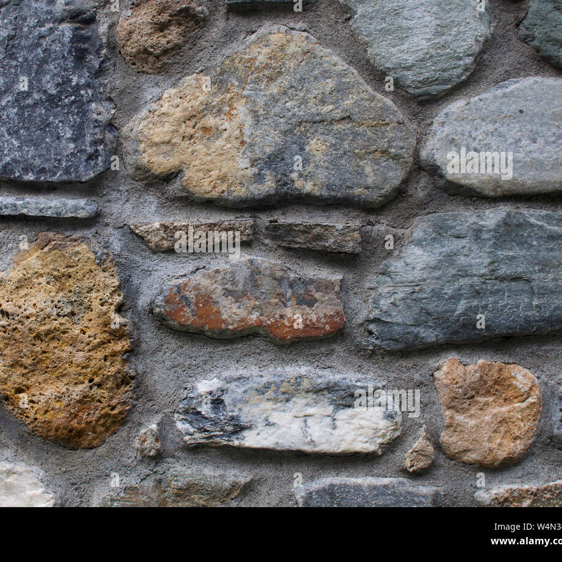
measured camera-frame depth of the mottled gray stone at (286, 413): 0.837m
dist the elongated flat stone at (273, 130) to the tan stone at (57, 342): 0.397m
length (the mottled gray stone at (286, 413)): 0.291m
